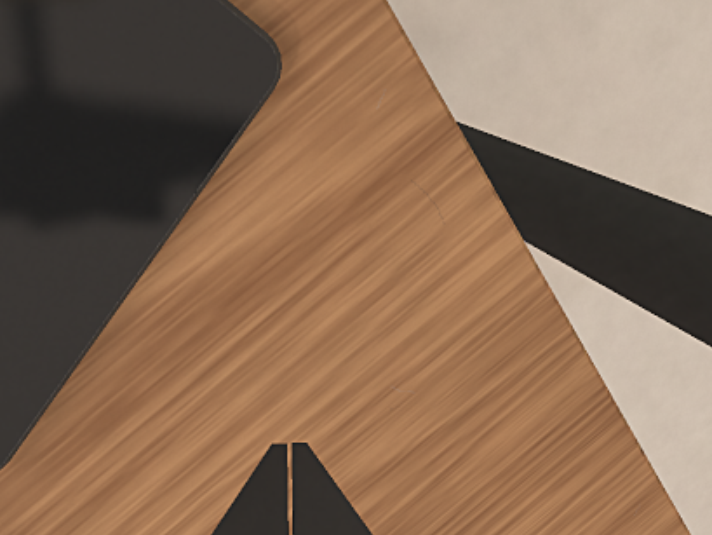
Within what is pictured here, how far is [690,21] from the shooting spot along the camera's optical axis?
1296 millimetres

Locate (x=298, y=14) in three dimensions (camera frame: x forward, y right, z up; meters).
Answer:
(0.199, -0.016, 0.072)

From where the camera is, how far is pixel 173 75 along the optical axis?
184mm

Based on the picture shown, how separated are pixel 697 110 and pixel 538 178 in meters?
0.852

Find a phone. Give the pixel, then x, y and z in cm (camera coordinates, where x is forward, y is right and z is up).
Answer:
[7,203], at (17.9, -9.2, 1.7)

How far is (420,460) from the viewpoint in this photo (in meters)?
0.283

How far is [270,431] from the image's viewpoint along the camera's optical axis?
0.250 metres

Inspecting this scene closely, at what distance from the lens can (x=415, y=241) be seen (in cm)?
24.3

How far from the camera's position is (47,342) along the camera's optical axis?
0.197 metres

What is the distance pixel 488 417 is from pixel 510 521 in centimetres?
6.2

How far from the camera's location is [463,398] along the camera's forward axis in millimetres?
279

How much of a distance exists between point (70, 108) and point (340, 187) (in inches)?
3.36

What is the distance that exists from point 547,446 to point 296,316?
0.139 meters

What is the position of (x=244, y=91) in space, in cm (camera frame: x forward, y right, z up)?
(19.3, -3.1, 4.9)

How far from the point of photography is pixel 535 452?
307 mm
